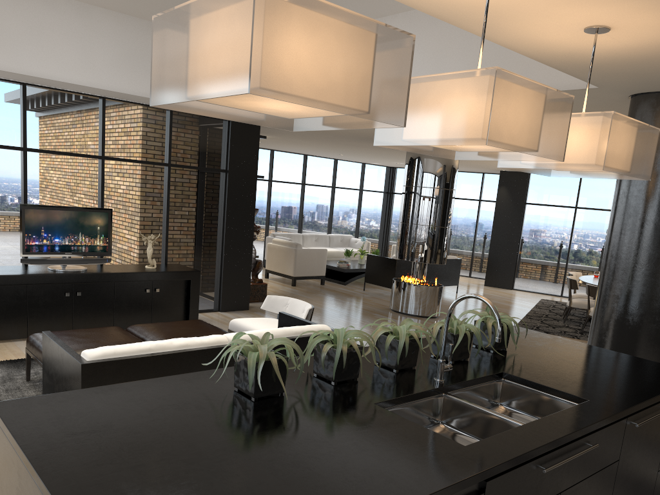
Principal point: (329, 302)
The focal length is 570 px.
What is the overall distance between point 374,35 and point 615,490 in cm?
211

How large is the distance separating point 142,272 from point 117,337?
2031mm

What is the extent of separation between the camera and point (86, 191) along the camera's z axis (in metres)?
6.90

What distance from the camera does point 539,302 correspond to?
11860mm

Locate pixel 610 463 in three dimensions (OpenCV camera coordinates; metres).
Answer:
(1.16, 0.67, 2.35)

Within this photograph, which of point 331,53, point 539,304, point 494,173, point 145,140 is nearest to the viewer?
point 331,53

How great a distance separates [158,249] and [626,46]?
19.9ft

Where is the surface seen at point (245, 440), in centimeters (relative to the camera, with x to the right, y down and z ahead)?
(-26, 43, 175)

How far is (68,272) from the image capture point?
6279 mm

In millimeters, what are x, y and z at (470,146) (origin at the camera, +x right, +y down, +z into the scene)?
(570, -631, 2312)

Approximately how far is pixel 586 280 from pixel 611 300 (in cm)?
599

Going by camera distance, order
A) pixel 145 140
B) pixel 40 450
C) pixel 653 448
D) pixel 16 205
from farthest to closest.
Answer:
1. pixel 145 140
2. pixel 16 205
3. pixel 653 448
4. pixel 40 450

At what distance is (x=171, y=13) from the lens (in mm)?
1572

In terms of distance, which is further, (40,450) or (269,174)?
(269,174)

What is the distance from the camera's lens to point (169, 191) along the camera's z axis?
7.53 metres

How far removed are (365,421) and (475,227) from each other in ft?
44.8

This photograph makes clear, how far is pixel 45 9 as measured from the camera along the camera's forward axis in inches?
224

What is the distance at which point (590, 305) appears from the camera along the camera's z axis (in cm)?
904

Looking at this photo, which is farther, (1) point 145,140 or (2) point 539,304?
(2) point 539,304

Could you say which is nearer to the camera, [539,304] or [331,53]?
[331,53]

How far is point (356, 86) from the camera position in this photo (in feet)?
4.96

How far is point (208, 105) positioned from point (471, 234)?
13888mm

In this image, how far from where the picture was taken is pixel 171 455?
1.61 meters
